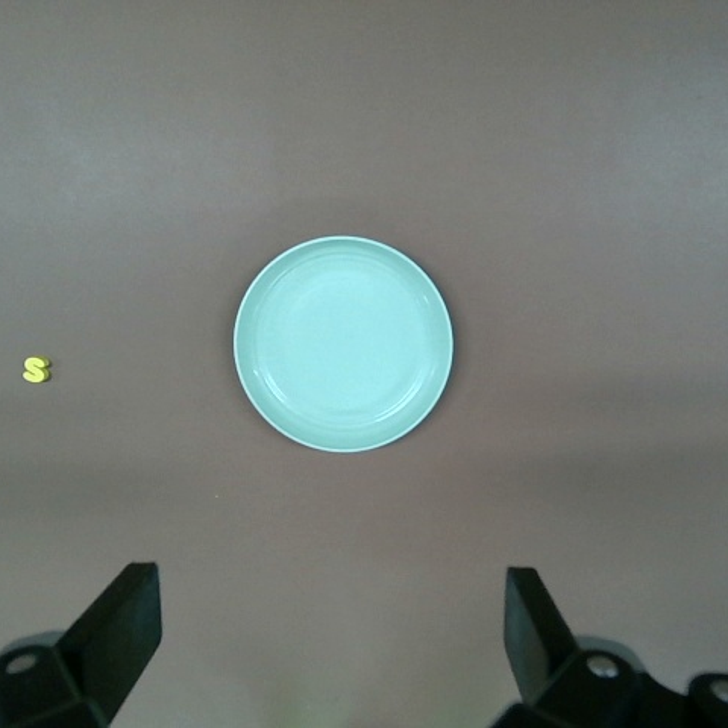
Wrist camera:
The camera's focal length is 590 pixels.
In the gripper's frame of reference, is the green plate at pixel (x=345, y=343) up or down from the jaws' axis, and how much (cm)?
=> 3.6 centimeters up.
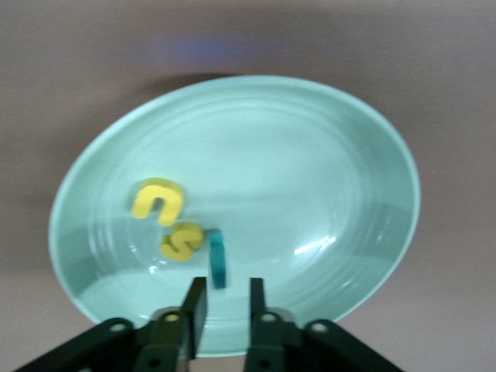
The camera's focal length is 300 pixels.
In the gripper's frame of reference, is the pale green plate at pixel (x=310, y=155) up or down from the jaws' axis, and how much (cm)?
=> 7.7 centimeters up.
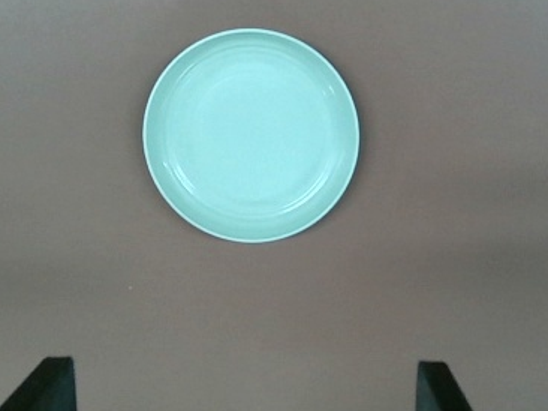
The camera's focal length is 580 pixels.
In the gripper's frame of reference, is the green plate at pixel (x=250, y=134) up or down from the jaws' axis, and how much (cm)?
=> 4.2 centimeters up.
